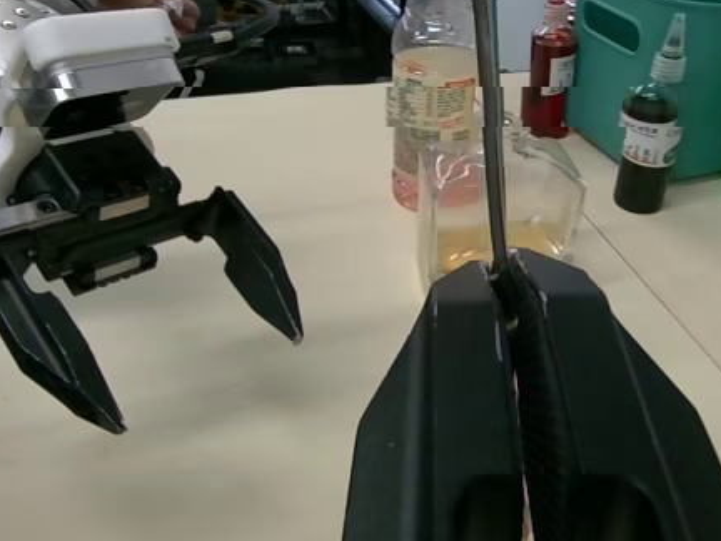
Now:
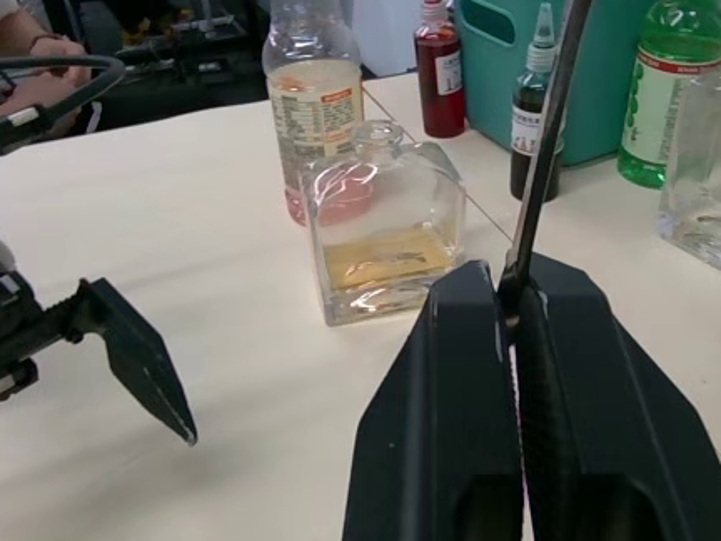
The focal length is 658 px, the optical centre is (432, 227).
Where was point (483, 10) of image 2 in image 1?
[608, 15]
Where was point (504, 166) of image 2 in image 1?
[610, 173]
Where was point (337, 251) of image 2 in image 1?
[449, 235]
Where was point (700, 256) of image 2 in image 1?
out of view
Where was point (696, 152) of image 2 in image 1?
out of view
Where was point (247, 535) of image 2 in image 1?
hidden
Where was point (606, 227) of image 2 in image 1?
[709, 247]
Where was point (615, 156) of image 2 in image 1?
out of view
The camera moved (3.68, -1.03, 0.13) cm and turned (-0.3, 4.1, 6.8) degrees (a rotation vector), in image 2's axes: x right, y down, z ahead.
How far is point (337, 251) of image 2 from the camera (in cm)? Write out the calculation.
Match in image 1: (449, 235)
Lens distortion: small
Without the rotation = (449, 235) rotated by (0.3, -4.1, -6.8) degrees = (403, 232)
Parallax in x = 403 - 337 = 66 px
Pixels from centre = 403 - 432 = -29 px
Depth = (focal length · move right - pixels from centre · move ahead) / parallax = (658 · 3.68 - (-29) · 0.13) / 66 = (2421.44 - (-3.77)) / 66 = 2425.21 / 66 = 36.7 cm
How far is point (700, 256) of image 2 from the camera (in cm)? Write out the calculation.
Match in image 1: out of view, so can't triangulate
Depth ≈ 43.7 cm
